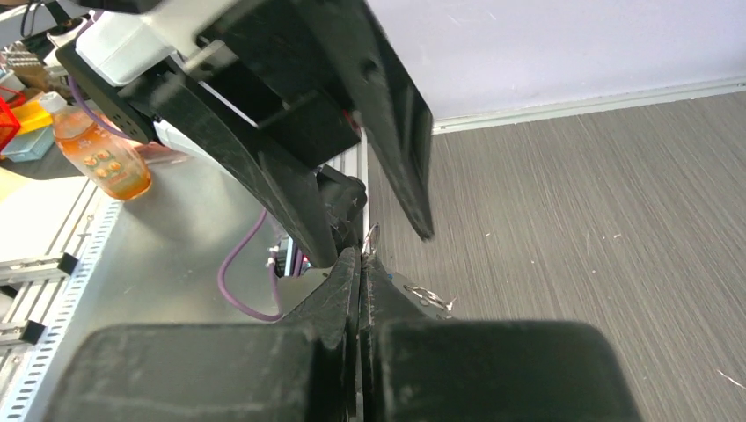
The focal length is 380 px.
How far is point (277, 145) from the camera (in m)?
0.197
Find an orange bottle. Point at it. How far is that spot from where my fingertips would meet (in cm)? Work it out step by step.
Where the fingertips would meet: pixel (360, 261), depth ~ 14.9 cm
Orange bottle: pixel (99, 153), depth ~ 61.7 cm
Ahead = object depth - fingertip depth = 61.7 - 14.9 = 46.8 cm
Right of the fingertips ~ -43.7 cm
Down from the fingertips ~ -12.0 cm
Total distance = sqrt(ahead**2 + right**2 + down**2) = sqrt(46.8**2 + (-43.7)**2 + (-12.0)**2) = 65.1 cm
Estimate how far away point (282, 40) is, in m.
0.159
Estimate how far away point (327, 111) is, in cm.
18.7
